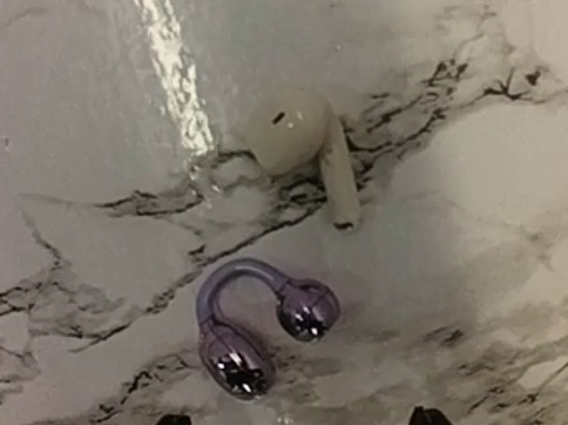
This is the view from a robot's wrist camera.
how far is it the spot at (220, 113) to the spot at (256, 191)
[A] 6.5cm [B] 3.4cm [C] 1.8cm
Answer: [C]
distance camera the spot at (220, 113)
[A] 88.1cm [B] 22.8cm [C] 44.8cm [D] 11.6cm
Answer: [D]
How far is the spot at (324, 100) away from the spot at (489, 346)?
[A] 13.2cm [B] 6.9cm
Answer: [B]
